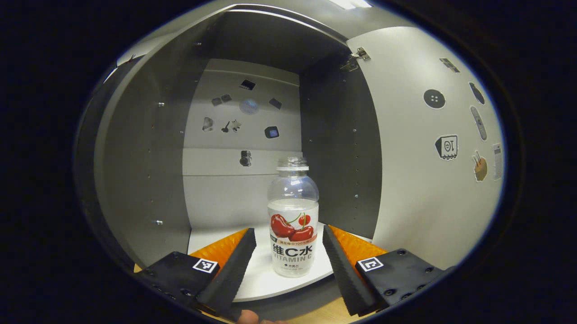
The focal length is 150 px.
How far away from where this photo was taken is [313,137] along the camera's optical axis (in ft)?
1.376

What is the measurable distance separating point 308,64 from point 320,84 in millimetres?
138

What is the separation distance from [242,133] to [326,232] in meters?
0.348

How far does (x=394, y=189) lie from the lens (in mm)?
200

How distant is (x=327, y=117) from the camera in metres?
0.364

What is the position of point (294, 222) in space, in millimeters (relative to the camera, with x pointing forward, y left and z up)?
(144, -9, -71)

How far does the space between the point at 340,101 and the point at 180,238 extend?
49.3cm

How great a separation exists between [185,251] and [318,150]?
0.431 metres

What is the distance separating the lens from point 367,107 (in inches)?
9.85

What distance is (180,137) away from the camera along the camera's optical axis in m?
0.263

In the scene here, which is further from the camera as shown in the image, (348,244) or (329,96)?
(329,96)

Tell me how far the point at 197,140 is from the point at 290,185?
0.304m

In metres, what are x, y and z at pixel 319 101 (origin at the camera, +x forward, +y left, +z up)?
(0.388, -0.098, 0.216)

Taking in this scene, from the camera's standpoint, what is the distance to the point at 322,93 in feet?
1.229

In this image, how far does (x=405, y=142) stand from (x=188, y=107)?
48.9cm

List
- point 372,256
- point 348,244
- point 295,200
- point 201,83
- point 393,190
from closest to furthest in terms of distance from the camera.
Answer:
1. point 372,256
2. point 348,244
3. point 295,200
4. point 393,190
5. point 201,83

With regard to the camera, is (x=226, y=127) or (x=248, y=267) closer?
(x=248, y=267)

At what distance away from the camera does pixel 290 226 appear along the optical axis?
14.5cm

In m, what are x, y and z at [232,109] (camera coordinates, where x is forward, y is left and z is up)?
(0.367, 0.155, 0.182)

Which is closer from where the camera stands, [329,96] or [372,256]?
[372,256]

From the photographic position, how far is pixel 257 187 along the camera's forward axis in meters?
0.386

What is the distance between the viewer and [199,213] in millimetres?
308

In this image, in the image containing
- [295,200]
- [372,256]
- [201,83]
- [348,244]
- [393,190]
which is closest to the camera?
[372,256]
